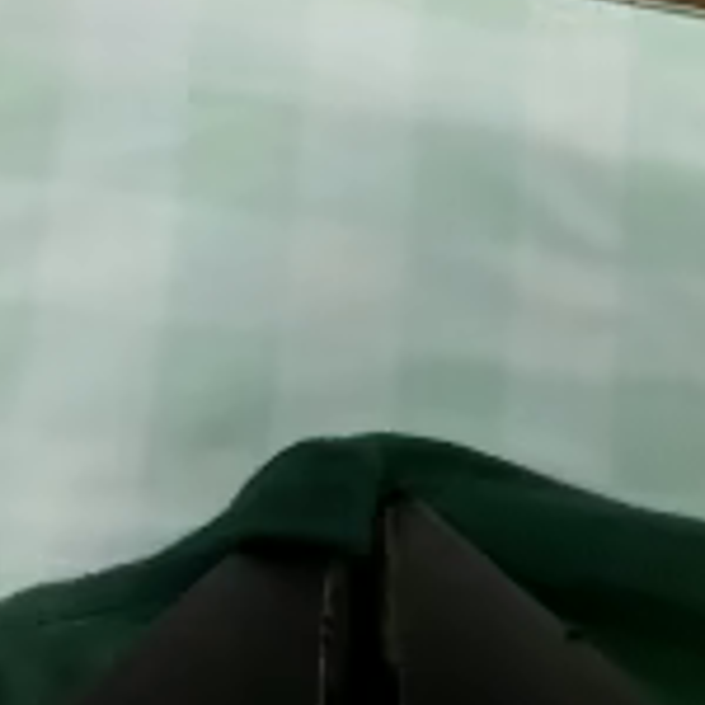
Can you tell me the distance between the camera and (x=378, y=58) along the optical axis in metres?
0.384

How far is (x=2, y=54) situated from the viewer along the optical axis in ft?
1.189

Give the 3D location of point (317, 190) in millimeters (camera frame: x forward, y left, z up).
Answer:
(374, 12, 54)

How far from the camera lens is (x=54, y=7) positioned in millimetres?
367

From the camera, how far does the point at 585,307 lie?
38.4 centimetres

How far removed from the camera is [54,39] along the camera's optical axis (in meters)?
0.366

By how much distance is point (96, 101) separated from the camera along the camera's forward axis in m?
0.366

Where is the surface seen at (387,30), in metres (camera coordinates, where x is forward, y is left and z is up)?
(0.386, -0.012, 0.110)

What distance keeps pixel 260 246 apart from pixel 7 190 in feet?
0.266

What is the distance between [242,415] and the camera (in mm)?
359

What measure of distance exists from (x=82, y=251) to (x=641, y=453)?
19.5 cm

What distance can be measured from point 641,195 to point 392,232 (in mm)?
91

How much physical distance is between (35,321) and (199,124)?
3.27 inches

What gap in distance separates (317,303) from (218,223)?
41 mm

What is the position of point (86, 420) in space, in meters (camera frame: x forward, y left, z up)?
(0.350, 0.082, -0.021)

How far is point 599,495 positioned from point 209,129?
0.582 feet

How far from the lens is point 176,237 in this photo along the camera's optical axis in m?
0.364

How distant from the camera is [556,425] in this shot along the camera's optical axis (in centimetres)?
37.6
